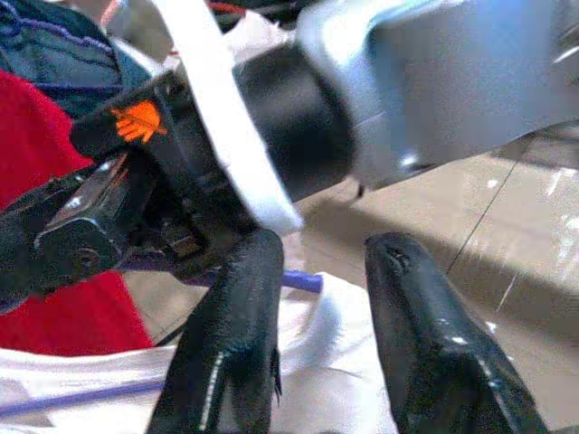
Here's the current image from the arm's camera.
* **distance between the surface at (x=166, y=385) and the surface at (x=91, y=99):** 60 cm
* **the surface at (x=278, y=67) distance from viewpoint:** 10 cm
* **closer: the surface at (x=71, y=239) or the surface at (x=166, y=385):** the surface at (x=166, y=385)
